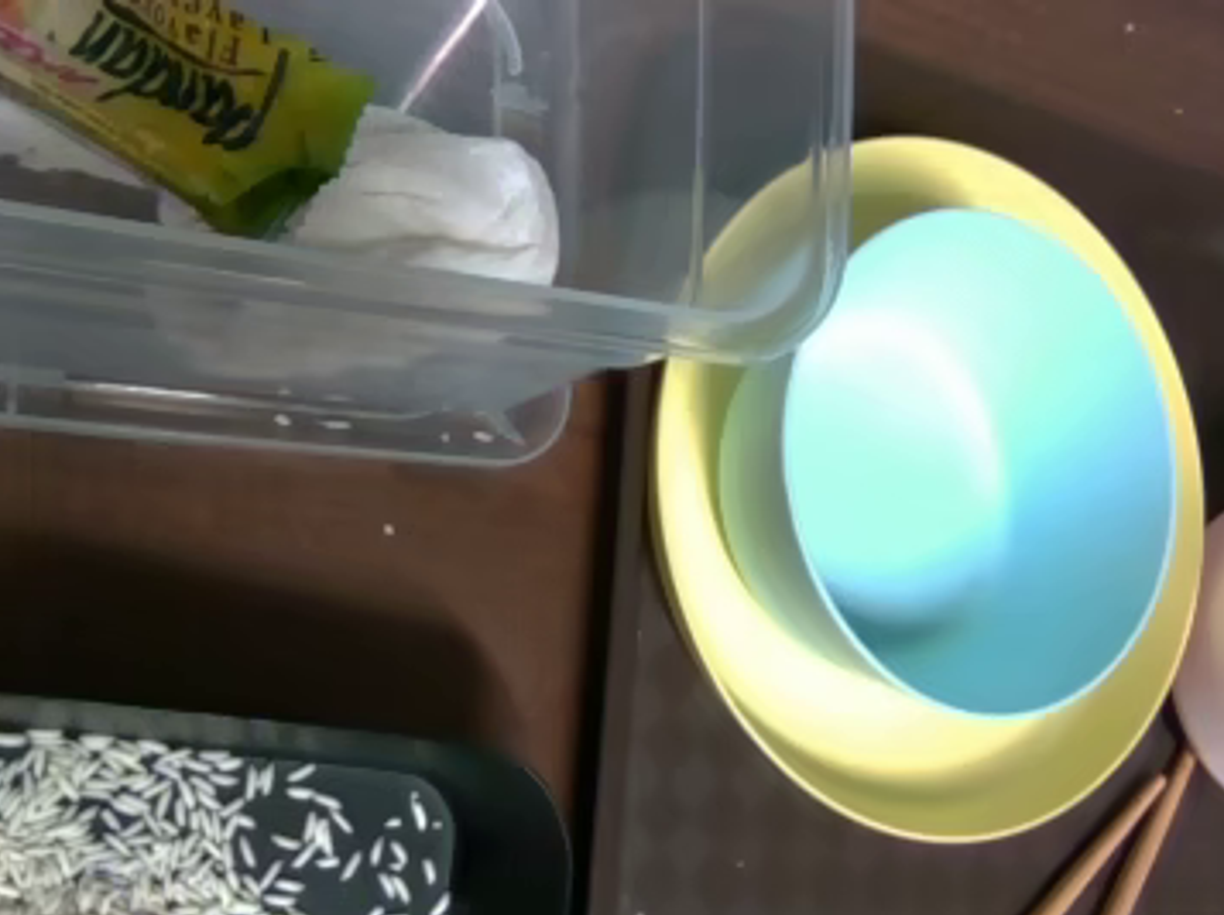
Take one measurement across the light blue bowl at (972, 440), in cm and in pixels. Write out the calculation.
Actual span: about 12.2 cm
Edges: (978, 214), (978, 711)
Span in the image = 711 - 214 = 497 px
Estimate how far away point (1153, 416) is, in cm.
28.3
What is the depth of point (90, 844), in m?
0.224
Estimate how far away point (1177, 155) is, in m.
0.361
